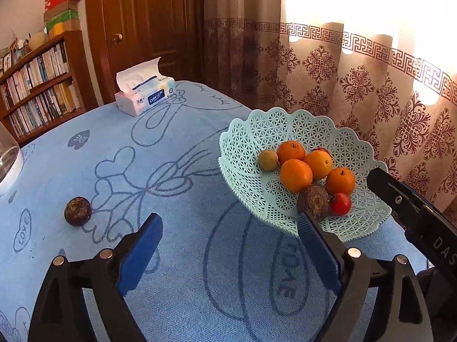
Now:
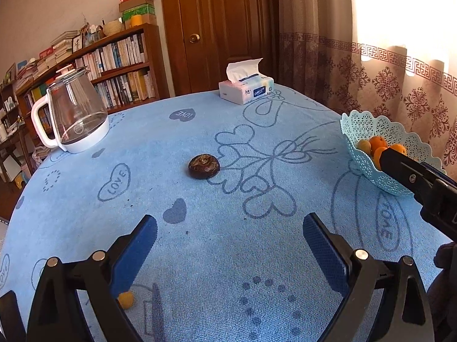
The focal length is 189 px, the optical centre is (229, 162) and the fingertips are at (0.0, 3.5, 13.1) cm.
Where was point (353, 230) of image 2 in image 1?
[233, 290]
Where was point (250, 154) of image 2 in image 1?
[122, 188]
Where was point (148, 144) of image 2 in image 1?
[43, 185]
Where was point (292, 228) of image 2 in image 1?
[153, 287]
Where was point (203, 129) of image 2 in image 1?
[88, 159]
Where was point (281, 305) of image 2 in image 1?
out of view
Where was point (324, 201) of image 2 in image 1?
[196, 251]
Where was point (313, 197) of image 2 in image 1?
[182, 246]
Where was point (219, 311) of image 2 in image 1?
out of view
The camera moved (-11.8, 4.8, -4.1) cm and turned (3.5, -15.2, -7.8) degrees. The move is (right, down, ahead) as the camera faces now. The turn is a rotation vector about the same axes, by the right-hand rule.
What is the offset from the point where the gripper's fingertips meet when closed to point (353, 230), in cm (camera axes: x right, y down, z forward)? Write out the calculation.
Match in image 1: (233, 290)
Lens distortion: too large to triangulate
Estimated depth: about 17.1 cm
Right of the camera: about 14.0 cm
Down from the camera: about 7.8 cm
From the fingertips = (right, down, depth) - fingertips = (14.0, 7.8, 17.1) - (0.0, 3.5, 13.1) = (14.0, 4.3, 4.0) cm
Between the fingers? no
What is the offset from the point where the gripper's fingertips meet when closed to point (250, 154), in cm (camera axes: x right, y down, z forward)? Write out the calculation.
Match in image 1: (122, 188)
Lens distortion: too large to triangulate
Estimated depth: about 29.4 cm
Right of the camera = (x - centre x) * depth / focal length = (250 - 229) * 29.4 / 189 = 3.3 cm
Down from the camera = (y - centre y) * depth / focal length = (154 - 162) * 29.4 / 189 = -1.2 cm
From the fingertips = (right, down, depth) - fingertips = (3.3, -1.2, 29.4) - (0.0, 3.5, 13.1) = (3.3, -4.7, 16.3) cm
Between the fingers? no
